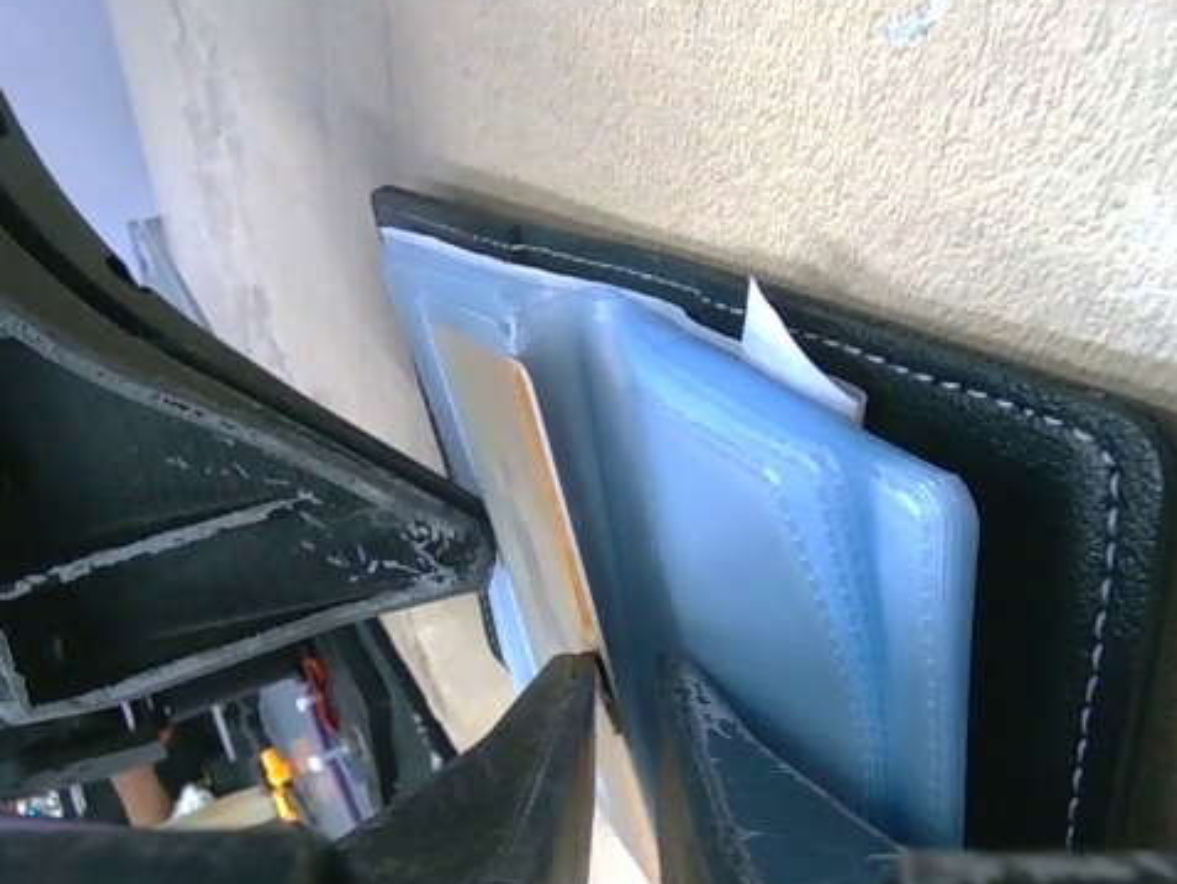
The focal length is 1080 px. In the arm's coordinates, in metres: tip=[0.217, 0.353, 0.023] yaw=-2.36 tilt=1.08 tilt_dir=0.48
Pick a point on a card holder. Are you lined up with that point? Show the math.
Card holder: pixel (1059, 455)
Where the gripper would land if lowered vertically: (639, 678)
Offset right in the picture ~ 0.054 m
Offset up in the picture ~ 0.060 m
Picture right, in the arm's axes = (cos(yaw), sin(yaw)) = (cos(-2.36), sin(-2.36)) = (-0.710, -0.704)
Picture up, in the arm's axes = (-sin(yaw), cos(yaw)) = (0.704, -0.710)
Move = offset right * picture right + offset up * picture up = 0.054 * (-0.710, -0.704) + 0.060 * (0.704, -0.710) = (0.004, -0.081) m
New position = tip + move = (0.217, 0.353) + (0.004, -0.081) = (0.221, 0.272) m
Length of the move = sqrt(0.004**2 + (-0.081)**2) = 0.081 m
Lined up (within 0.02 m)? 0.081 >= 0.02, so no
